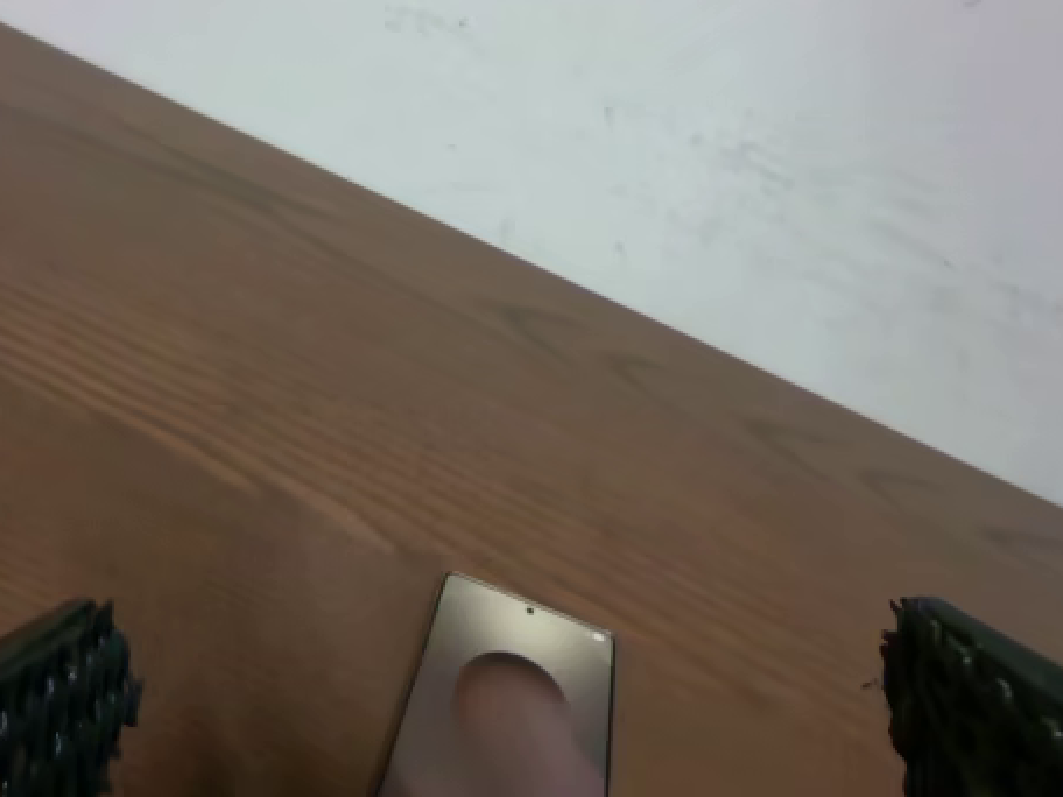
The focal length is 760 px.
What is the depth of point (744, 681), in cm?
33.6
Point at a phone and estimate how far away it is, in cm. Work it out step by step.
Pixel: (504, 725)
Edge pixels: (411, 682), (609, 747)
Apparent size = sqrt((609 - 411)^2 + (747 - 682)^2) = 208 px
Real size: about 7.5 cm
Distance = focal length * real size / apparent size = 760 * 7.5 / 208 = 27.4 cm
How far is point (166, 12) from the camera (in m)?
0.554
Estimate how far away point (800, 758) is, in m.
0.314
